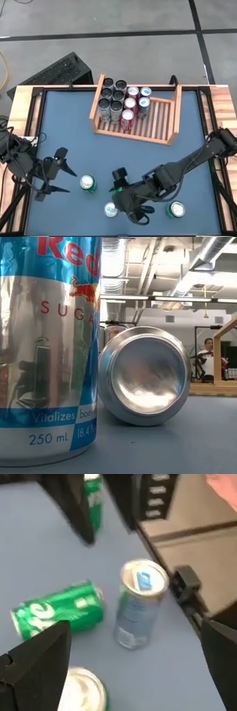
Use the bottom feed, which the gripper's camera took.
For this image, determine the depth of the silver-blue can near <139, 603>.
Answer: 12.1 inches
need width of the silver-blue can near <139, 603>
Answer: 1.9 inches
